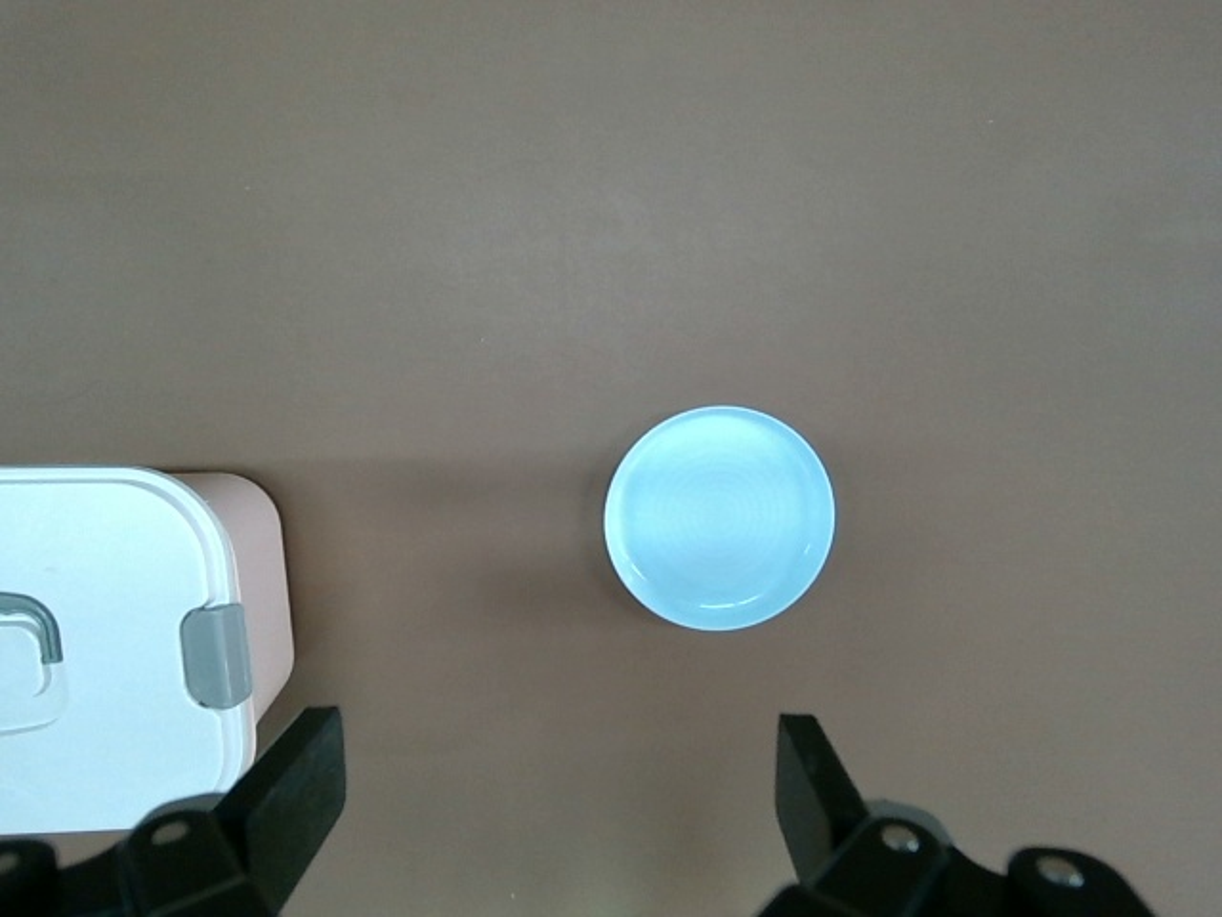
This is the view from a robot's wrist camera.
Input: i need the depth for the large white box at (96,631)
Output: Close to 45.1 centimetres.
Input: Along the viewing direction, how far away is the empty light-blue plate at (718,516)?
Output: It's 60.2 centimetres away.
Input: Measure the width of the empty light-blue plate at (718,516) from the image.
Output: Somewhere near 18.5 centimetres.
